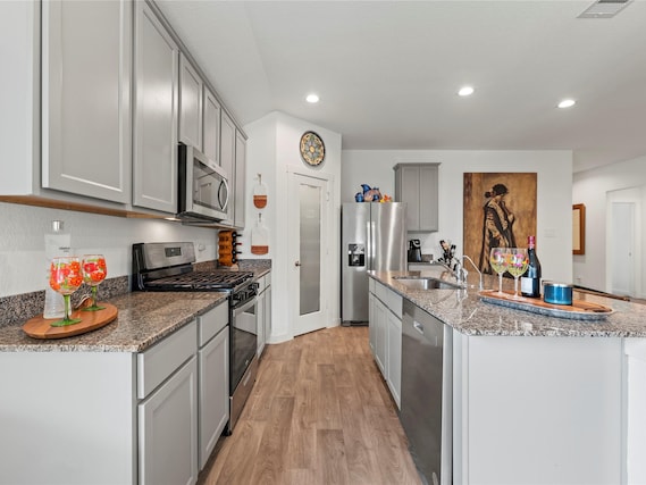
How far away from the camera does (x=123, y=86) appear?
1.25 meters

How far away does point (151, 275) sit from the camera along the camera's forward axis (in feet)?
6.20

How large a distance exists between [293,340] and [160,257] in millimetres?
2031

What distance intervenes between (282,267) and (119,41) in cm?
261

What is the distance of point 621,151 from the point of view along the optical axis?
5.59m

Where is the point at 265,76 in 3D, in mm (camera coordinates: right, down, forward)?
(-533, -1504, 2775)

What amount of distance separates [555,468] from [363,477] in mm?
828

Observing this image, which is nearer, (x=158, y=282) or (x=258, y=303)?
(x=158, y=282)

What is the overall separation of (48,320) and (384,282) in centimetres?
193

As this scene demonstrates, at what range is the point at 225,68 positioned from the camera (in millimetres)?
2367

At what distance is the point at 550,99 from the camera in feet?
11.4

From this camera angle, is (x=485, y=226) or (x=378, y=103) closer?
(x=378, y=103)

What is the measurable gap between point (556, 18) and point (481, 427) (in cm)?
261

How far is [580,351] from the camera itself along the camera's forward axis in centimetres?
112

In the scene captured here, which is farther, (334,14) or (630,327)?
(334,14)

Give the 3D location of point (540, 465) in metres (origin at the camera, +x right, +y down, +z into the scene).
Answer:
(0.75, 0.77, 1.11)

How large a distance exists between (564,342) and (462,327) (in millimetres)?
354

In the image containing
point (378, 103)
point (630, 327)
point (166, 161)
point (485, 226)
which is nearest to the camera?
point (630, 327)

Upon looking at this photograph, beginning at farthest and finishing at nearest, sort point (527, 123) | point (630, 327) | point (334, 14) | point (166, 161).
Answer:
point (527, 123) → point (334, 14) → point (166, 161) → point (630, 327)

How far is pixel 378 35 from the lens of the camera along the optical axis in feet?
7.53

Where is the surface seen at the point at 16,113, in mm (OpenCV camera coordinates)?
(-900, -379, 858)

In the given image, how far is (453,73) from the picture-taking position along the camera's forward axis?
2863 millimetres

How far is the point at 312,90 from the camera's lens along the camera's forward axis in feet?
10.2
